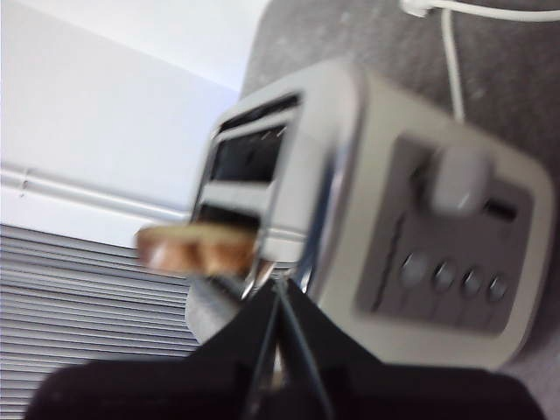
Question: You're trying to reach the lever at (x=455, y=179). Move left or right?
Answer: Right

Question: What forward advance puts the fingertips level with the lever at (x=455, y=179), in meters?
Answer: 0.053m

